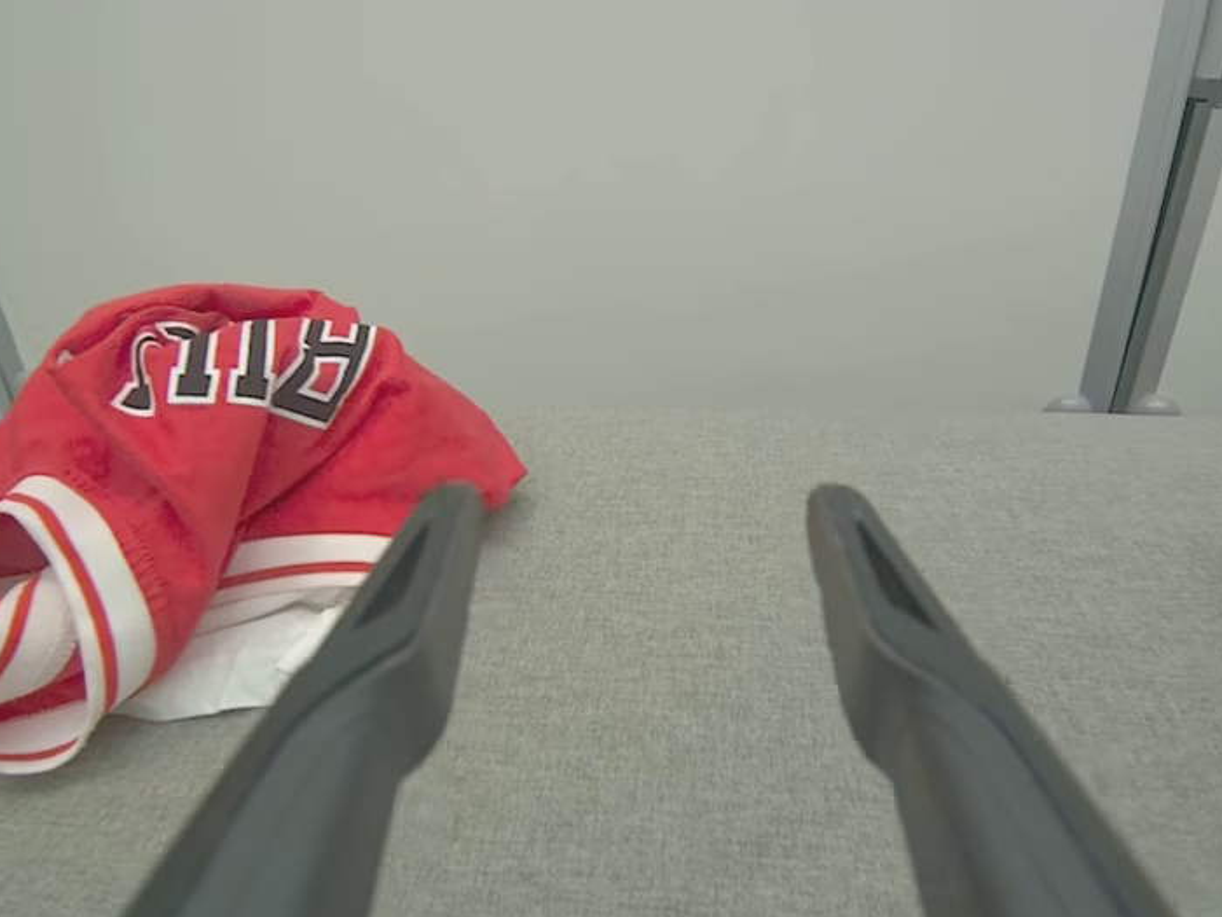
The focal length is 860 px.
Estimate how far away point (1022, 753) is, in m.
0.068
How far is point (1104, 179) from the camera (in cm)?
61.9
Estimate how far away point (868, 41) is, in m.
0.592
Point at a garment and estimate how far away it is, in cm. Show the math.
Pixel: (208, 463)
Edges: (73, 329), (243, 622)
Size in the image = √((243 - 73)² + (622 - 329)²) = 339 px
True size ≈ 10.0 cm
Depth = focal length × true size / size in the image = 860 × 10.0 / 339 = 25.4 cm
